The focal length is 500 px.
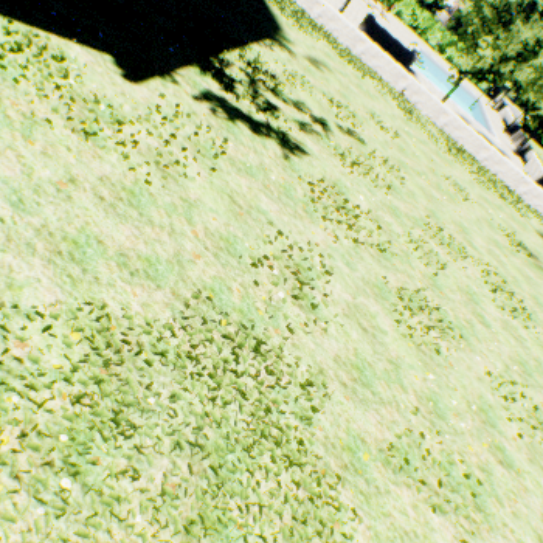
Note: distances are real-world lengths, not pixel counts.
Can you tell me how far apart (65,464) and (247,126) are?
8.40 m

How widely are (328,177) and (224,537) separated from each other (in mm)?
8769

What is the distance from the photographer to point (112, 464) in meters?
3.93

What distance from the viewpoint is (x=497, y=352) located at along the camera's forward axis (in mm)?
10560

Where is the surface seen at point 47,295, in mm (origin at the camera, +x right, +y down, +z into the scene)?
(-2224, 251, 4771)

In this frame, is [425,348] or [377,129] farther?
[377,129]

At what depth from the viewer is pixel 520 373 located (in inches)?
416

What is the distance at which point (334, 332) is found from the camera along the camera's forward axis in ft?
24.3

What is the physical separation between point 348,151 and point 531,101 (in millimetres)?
29602

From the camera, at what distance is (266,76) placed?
13.8 meters

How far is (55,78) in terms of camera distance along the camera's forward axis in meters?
7.54

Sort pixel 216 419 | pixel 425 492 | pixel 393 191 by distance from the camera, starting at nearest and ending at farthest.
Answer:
pixel 216 419, pixel 425 492, pixel 393 191

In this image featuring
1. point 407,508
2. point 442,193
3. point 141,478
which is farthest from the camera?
point 442,193

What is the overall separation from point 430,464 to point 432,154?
1531 cm

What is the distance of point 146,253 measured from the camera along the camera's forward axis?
6.08 m

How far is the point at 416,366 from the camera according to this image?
26.8ft

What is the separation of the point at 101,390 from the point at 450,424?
5.52 meters

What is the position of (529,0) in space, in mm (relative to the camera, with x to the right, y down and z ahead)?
(10686, -11154, 22625)

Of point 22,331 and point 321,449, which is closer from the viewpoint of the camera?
point 22,331

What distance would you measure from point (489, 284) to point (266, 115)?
23.4ft

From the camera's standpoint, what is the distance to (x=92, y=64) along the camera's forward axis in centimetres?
853

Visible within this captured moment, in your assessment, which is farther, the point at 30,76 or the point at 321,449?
the point at 30,76

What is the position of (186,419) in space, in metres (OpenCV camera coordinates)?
(-0.84, 1.46, 4.70)
